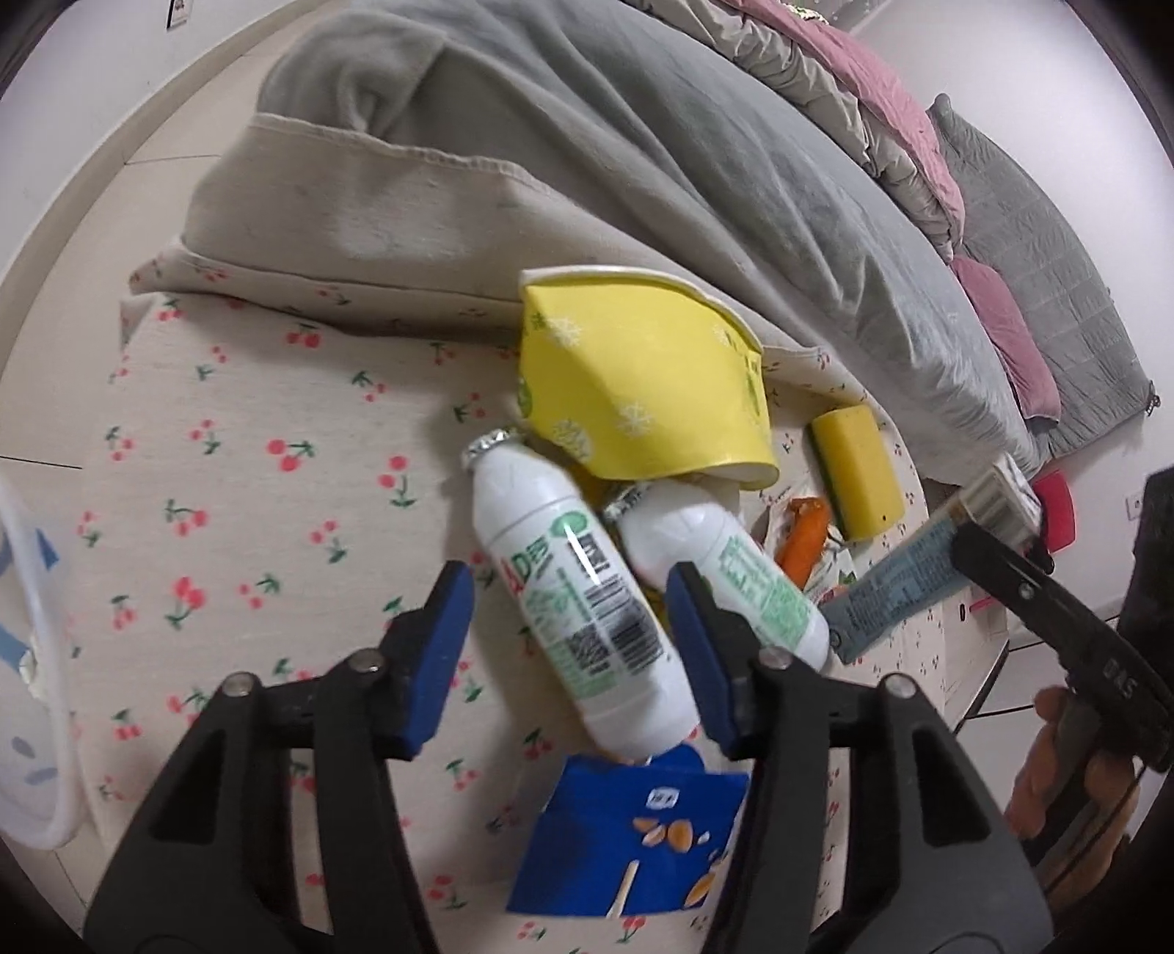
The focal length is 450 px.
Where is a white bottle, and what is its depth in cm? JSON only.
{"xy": [593, 621], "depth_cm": 12.0}
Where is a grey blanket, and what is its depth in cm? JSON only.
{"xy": [633, 120], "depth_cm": 12.8}
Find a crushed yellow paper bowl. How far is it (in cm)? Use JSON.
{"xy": [642, 376], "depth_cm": 13.1}
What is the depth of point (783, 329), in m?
0.212
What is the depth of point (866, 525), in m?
0.232
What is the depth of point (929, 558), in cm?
12.8
